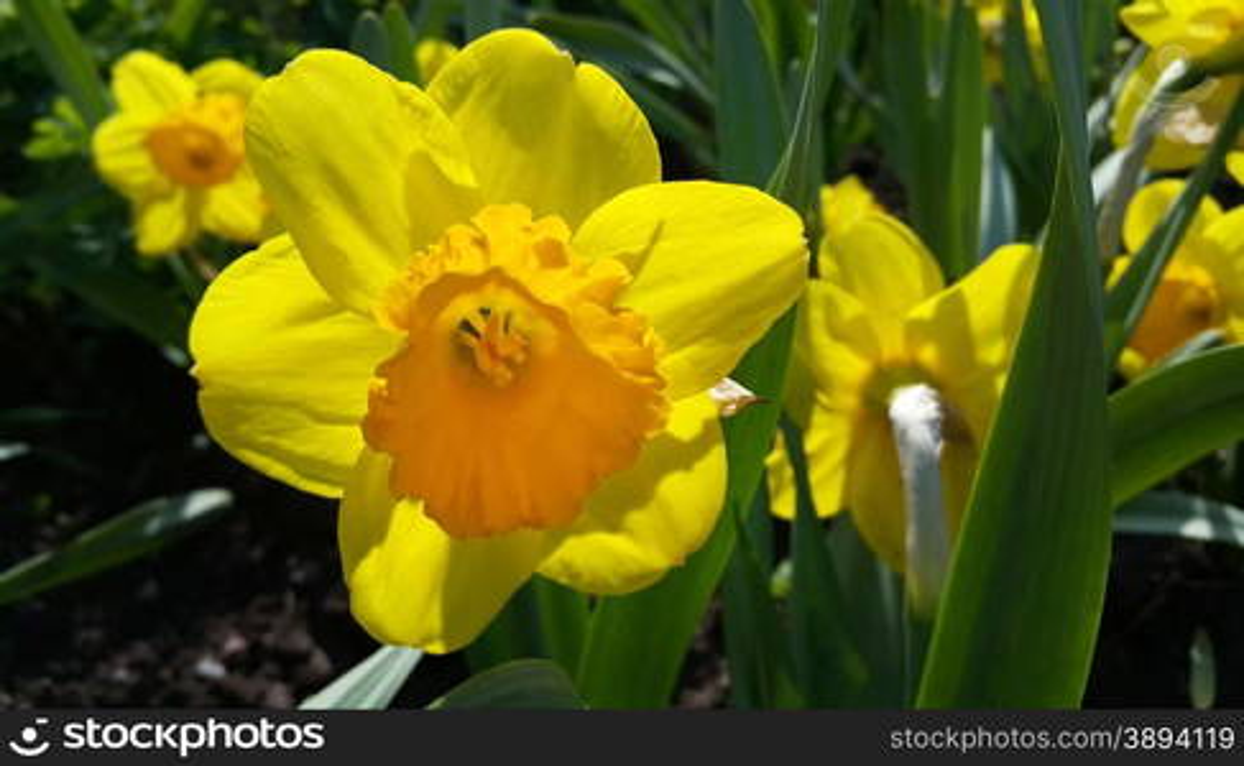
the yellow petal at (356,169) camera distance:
34 centimeters
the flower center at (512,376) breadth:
5 centimeters
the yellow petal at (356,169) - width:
3 centimeters
